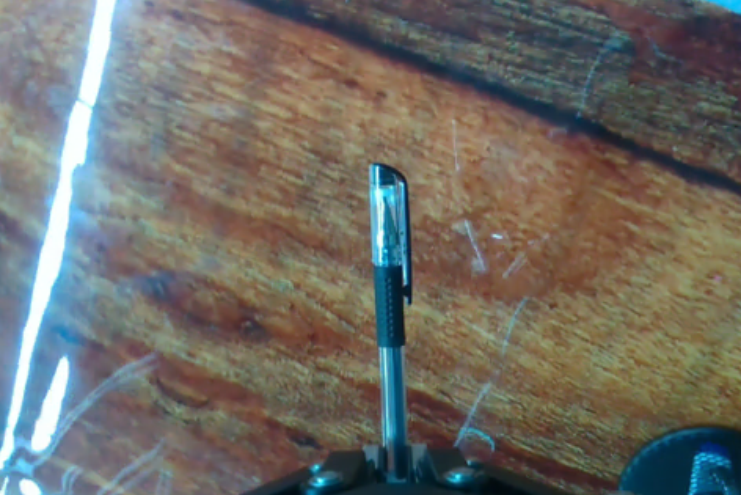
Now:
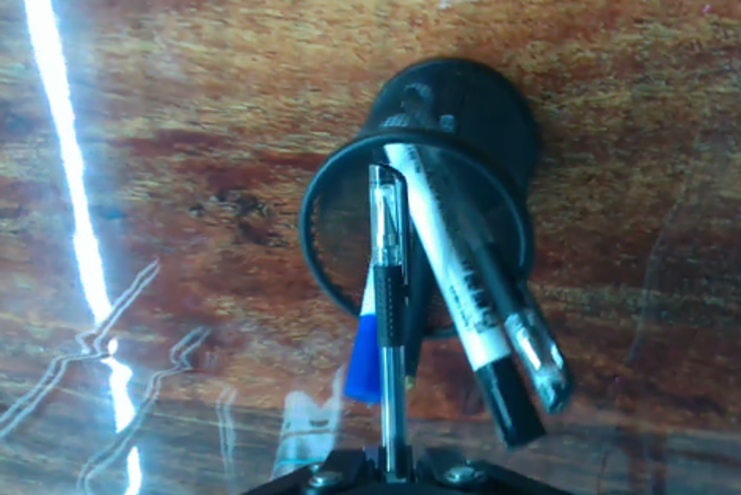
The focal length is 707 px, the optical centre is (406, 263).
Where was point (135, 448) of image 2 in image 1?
out of view
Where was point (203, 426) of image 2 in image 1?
out of view
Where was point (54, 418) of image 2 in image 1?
out of view
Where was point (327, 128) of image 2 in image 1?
[583, 445]
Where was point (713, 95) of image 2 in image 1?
out of view
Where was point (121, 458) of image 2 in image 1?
out of view
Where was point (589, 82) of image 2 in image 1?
out of view
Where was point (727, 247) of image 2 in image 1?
out of view
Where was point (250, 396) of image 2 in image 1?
out of view
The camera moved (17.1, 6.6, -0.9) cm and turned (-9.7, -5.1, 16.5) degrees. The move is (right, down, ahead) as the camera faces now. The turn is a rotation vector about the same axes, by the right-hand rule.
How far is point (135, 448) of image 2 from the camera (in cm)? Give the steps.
Match in image 1: out of view, so can't triangulate
Estimated depth ≈ 53.2 cm
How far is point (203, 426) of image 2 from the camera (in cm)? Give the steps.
Match in image 1: out of view, so can't triangulate
Estimated depth ≈ 50.4 cm
